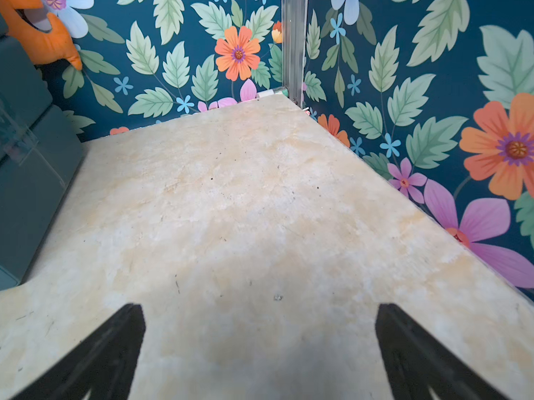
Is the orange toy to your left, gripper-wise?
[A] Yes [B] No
[A] Yes

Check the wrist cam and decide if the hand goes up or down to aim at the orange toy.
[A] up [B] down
[A] up

